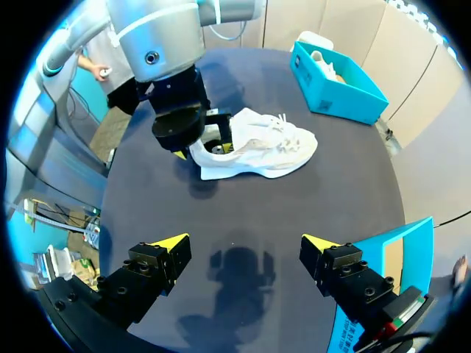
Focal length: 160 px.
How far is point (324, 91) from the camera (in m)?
0.354
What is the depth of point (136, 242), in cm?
28.3
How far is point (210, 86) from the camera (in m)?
0.479
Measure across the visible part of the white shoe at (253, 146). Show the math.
True span ≈ 12.1 cm
Edges: (252, 114), (254, 172)
Span in the image = √((254 - 252)² + (172 - 114)²) = 58 px
